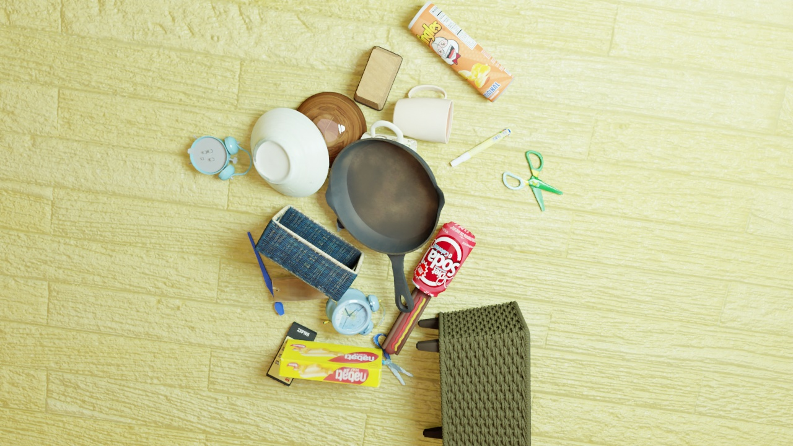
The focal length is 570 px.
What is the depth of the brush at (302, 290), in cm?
115.7
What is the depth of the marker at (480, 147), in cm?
111.2
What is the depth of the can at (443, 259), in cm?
112.4
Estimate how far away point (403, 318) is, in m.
1.14
